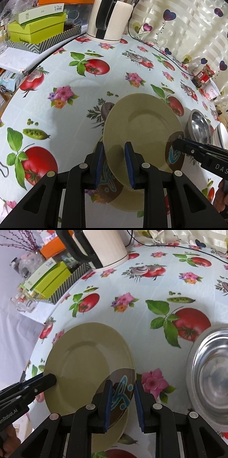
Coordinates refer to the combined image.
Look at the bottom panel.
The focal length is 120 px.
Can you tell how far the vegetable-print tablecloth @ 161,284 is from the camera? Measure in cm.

roughly 23 cm

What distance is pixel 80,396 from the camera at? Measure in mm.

roughly 140 mm

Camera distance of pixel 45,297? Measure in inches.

roughly 16 in

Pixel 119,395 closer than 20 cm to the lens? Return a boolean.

true

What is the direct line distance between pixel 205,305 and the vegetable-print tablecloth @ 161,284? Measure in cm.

roughly 11 cm

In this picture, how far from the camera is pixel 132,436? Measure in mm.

roughly 128 mm

